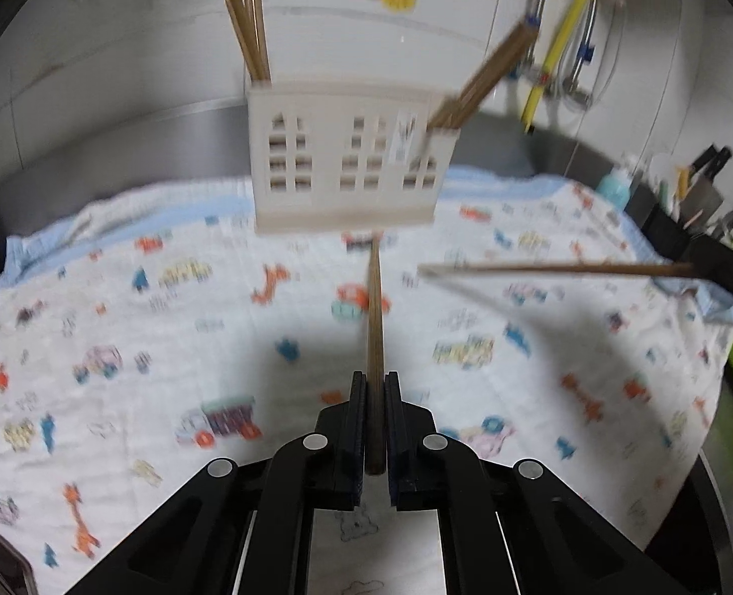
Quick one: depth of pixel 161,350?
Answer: It's about 0.183 meters away.
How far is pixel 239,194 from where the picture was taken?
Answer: The depth is 0.319 meters.
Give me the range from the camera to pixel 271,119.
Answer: I'd say 0.204 meters.
